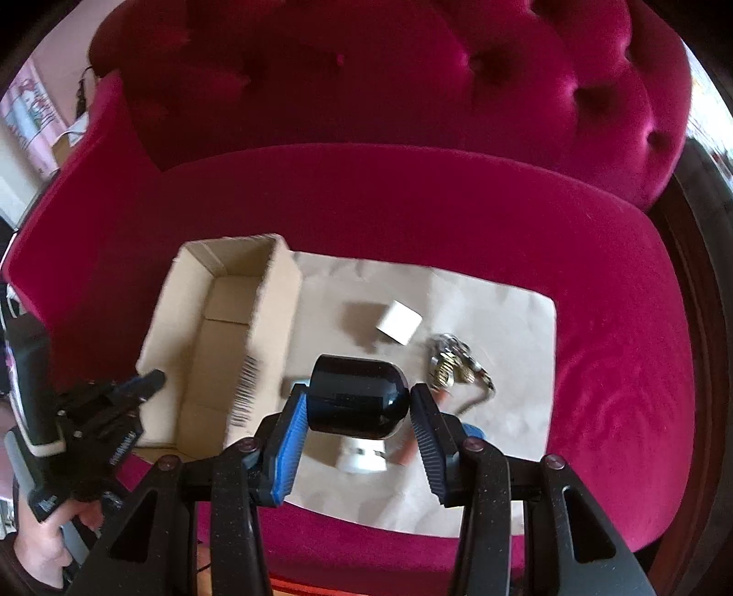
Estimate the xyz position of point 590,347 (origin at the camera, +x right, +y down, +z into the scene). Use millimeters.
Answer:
(250, 34, 234)

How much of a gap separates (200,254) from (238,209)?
11.8 cm

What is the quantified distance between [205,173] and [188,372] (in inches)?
14.00

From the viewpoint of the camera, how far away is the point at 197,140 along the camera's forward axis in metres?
0.39

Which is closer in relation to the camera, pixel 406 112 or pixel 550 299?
pixel 550 299

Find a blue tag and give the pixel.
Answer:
(472, 431)

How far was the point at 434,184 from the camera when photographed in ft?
1.07

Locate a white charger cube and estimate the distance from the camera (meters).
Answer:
(399, 322), 0.238 meters

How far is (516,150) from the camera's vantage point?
1.134 feet

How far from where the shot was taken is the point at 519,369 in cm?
23.4

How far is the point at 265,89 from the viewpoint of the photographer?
31.4 centimetres

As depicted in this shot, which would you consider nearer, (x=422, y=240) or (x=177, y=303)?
(x=177, y=303)

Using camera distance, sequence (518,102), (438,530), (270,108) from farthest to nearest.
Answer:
1. (270,108)
2. (518,102)
3. (438,530)

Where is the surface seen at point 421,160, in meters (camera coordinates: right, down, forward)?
(0.080, -0.220, 0.348)

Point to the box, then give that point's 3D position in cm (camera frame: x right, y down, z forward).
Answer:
(220, 330), at (-15.0, 1.5, 26.5)

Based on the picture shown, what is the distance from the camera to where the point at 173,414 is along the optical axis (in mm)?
225

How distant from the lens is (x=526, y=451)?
205 mm

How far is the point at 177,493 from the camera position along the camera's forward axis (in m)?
0.05

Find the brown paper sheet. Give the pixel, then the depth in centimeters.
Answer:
(504, 321), 25.0 centimeters

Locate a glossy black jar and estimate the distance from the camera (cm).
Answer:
[357, 389], 10.8 cm

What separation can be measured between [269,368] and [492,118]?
44.3 cm

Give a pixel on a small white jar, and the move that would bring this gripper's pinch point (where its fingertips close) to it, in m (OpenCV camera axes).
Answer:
[362,456], offset (-0.003, 0.069, 0.063)

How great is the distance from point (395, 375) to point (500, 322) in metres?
0.18
